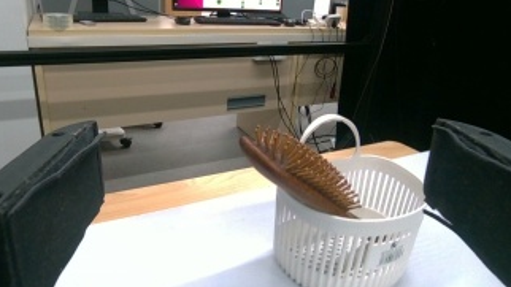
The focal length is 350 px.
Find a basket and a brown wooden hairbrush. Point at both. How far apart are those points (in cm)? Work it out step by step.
Basket: pixel (343, 256), depth ≈ 31.8 cm
Brown wooden hairbrush: pixel (295, 168), depth ≈ 29.4 cm
Offset in the image plane ≈ 9.9 cm
Depth offset = 31.8 − 29.4 = 2.4 cm
Straight-line distance = √(offset in the image plane² + depth offset²) = √(9.9² + 2.4²) = 10.2 cm
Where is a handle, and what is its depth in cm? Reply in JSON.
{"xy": [327, 118], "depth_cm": 38.2}
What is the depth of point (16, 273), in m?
0.059
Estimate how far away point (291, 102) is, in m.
1.806
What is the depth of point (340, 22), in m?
1.820
